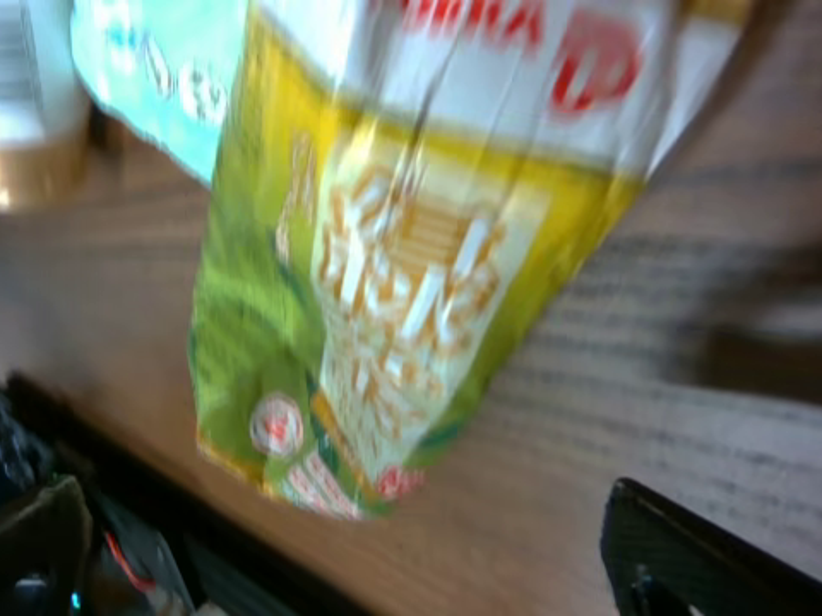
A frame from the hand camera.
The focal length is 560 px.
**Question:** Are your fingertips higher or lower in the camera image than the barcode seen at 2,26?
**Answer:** lower

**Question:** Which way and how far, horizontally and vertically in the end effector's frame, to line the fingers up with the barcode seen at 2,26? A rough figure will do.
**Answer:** left 9 cm; up 8 cm

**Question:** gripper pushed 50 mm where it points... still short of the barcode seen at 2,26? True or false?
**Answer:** true

